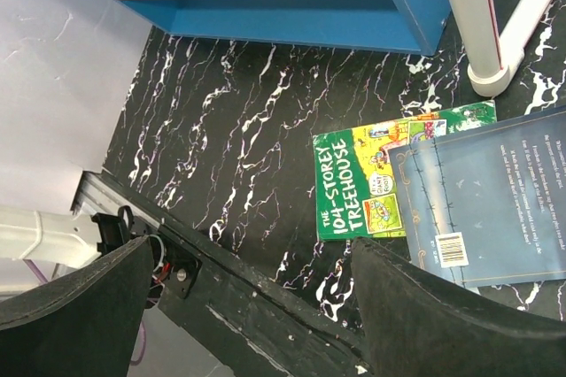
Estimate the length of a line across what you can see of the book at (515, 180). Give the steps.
Real size ≈ 14.3 cm
Edge pixels: (510, 120), (525, 281)
Apparent size = sqrt((525 - 510)^2 + (281 - 120)^2) = 162 px
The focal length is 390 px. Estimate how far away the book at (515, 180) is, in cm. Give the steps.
Depth = focal length * real size / apparent size = 390 * 14.3 / 162 = 34.4 cm
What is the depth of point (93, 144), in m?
0.849
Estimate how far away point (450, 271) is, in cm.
36.0
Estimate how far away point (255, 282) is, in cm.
54.4
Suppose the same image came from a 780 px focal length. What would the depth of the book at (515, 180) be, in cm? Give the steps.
Depth = focal length * real size / apparent size = 780 * 14.3 / 162 = 68.9 cm
